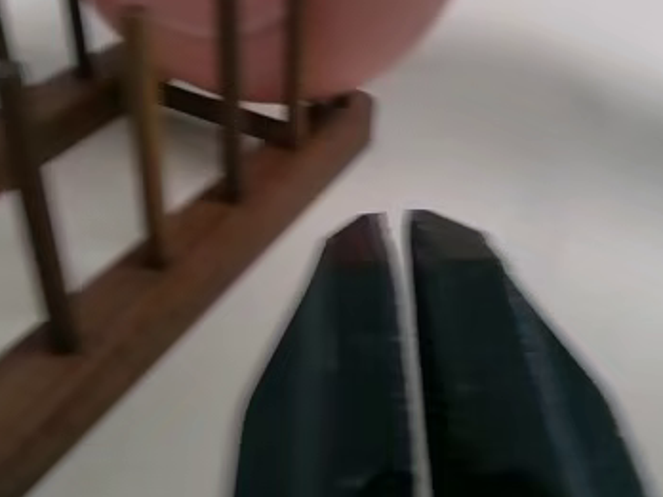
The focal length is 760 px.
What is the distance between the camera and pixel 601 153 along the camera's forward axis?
300 mm

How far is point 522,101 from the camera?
1.080 feet

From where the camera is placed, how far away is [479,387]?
6.8cm

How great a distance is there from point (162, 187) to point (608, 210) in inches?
6.42

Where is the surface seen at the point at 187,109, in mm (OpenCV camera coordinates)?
(-58, -56, 300)

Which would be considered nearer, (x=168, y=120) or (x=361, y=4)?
(x=361, y=4)

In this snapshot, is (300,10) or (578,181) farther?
(578,181)

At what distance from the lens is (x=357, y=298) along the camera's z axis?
78 mm

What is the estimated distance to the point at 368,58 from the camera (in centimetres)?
25.4

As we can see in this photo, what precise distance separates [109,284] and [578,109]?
0.718ft

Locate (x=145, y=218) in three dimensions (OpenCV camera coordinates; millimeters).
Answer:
(-49, -8, 198)

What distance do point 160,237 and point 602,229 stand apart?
6.00 inches

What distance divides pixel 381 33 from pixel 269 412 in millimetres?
198

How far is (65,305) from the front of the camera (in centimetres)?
17.7

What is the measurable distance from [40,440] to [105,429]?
0.070 feet

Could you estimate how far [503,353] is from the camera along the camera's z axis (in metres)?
0.07

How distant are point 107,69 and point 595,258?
20.0 centimetres

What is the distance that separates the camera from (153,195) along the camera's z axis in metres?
0.19

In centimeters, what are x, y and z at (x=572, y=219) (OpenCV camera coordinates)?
(8.5, -1.0, 26.7)

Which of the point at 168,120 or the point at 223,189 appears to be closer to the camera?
the point at 223,189

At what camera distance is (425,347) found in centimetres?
7.5
